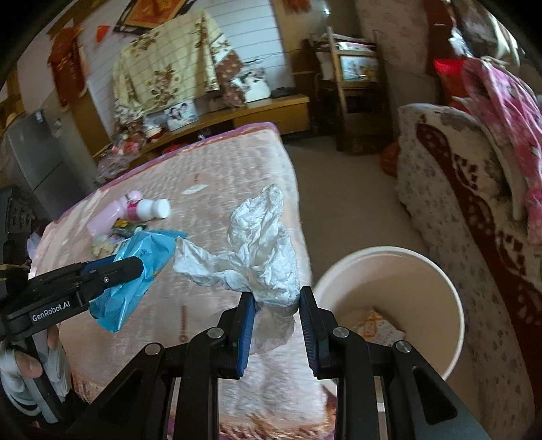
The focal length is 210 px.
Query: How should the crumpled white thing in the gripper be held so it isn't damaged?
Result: Pinch it gently and avoid pulling, since it looks thin and could tear.
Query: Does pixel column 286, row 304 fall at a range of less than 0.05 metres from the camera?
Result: No
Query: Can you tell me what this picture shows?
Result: A black gripper holds a crumpled white piece of material near a round white bin, with a cloth-covered table, a patterned sofa and a wooden chair in the room around it.
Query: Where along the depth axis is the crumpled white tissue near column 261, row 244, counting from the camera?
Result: 0.115 metres
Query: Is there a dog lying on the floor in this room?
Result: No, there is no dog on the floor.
